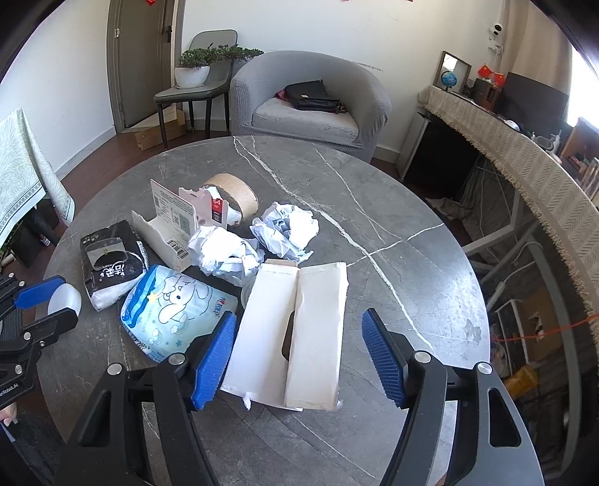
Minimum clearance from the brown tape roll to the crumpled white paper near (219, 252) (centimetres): 3.1 centimetres
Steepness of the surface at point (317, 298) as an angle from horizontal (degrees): 21°
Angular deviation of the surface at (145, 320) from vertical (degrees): 81°
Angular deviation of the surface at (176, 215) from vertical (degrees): 11°
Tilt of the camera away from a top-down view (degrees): 42°
